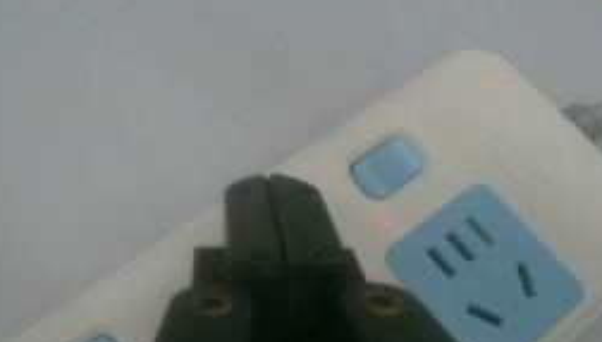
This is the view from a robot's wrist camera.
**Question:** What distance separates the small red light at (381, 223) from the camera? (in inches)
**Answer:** 5.0 in

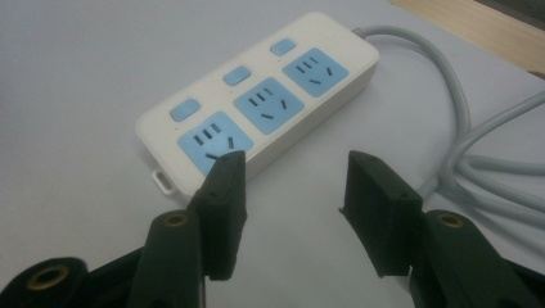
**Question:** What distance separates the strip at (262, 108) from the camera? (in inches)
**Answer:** 7.0 in

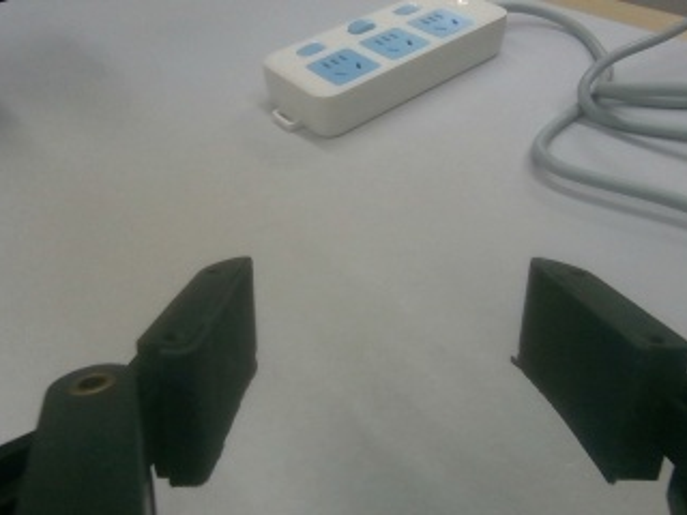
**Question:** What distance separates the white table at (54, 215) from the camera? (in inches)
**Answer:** 10.0 in

